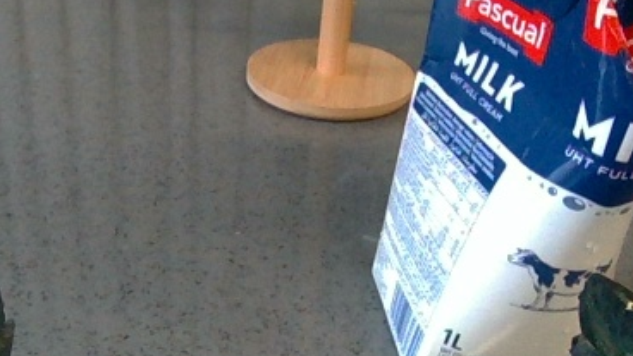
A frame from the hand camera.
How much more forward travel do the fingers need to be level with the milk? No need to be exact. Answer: 12 cm
